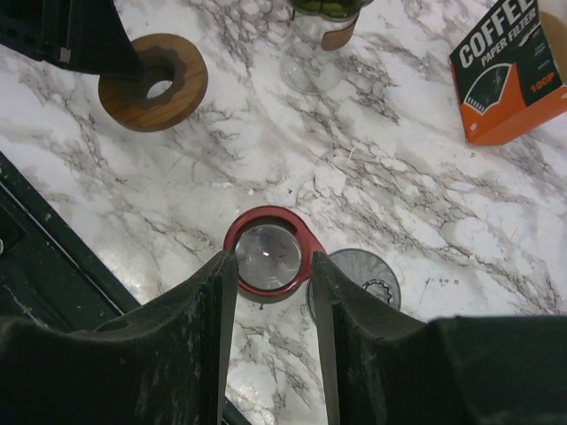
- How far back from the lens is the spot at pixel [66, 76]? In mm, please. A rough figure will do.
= 432
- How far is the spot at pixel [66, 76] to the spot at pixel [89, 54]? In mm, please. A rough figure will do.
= 218
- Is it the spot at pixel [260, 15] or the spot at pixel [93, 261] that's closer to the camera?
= spot at pixel [93, 261]
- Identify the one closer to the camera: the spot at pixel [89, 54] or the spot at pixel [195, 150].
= spot at pixel [89, 54]
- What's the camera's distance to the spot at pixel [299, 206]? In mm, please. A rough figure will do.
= 416
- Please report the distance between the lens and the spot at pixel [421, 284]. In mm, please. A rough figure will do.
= 407
